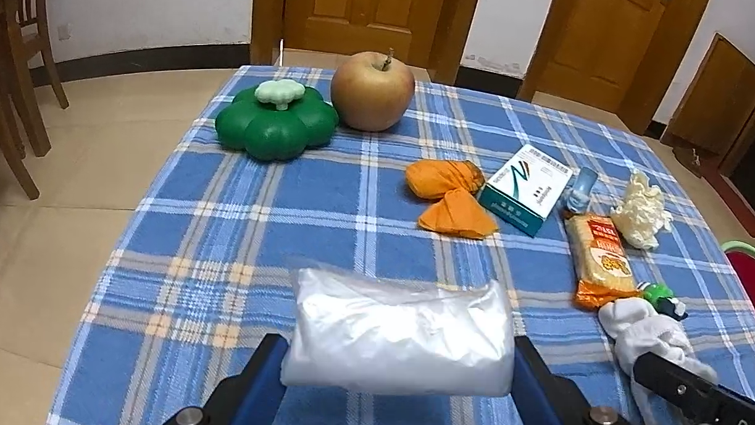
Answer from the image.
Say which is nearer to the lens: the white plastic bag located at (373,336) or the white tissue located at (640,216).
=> the white plastic bag
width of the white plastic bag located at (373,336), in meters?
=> 0.032 m
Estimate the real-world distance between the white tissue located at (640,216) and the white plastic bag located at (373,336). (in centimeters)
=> 24.7 cm
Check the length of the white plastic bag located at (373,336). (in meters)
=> 0.063 m
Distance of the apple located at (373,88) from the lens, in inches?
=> 10.9 in
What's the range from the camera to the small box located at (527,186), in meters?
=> 0.267 m
